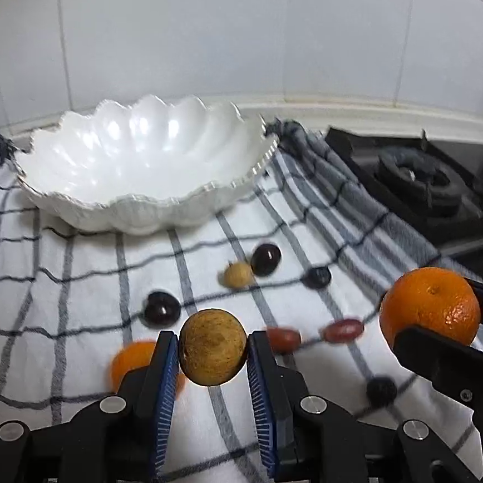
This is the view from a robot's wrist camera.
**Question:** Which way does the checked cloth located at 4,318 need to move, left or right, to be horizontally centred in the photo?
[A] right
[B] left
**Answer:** [A]

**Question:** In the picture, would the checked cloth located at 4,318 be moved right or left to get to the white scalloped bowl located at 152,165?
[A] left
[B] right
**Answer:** [B]

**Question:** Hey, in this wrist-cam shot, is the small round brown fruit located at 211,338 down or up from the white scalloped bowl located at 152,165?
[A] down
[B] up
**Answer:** [A]

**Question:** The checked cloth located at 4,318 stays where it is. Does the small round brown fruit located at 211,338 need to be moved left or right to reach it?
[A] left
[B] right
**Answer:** [A]

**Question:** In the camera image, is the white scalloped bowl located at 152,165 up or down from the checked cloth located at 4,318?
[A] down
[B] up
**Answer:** [B]

